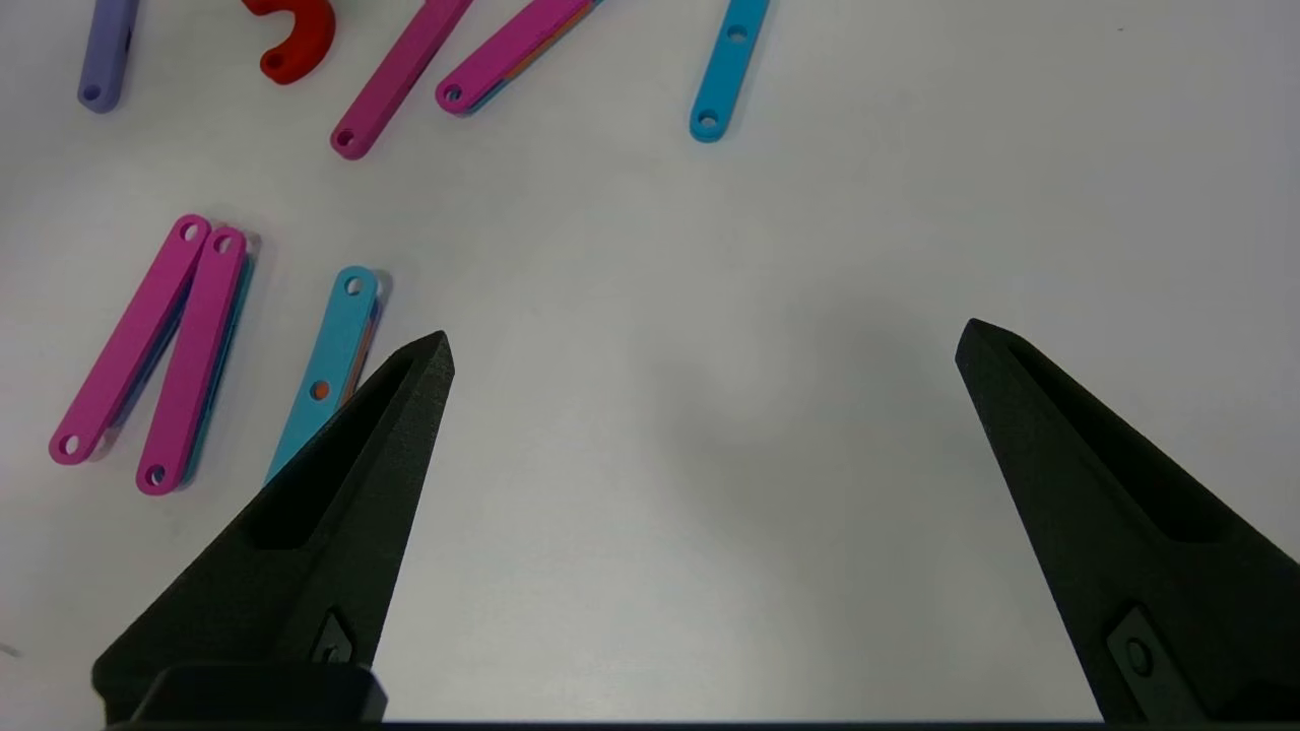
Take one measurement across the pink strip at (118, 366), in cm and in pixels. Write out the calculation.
Actual span ≈ 12.8 cm
Endpoints: (63, 463), (203, 218)
Apparent span = √((203 - 63)² + (463 - 218)²) = 282 px
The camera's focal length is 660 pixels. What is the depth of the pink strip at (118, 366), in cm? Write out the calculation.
Depth = focal length × actual span / apparent span = 660 × 12.8 / 282 = 30.0 cm
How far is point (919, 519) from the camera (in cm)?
26.6
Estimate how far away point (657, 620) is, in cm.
26.6
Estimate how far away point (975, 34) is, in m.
0.319
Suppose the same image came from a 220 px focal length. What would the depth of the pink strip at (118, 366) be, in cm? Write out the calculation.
Depth = focal length × actual span / apparent span = 220 × 12.8 / 282 = 10.0 cm
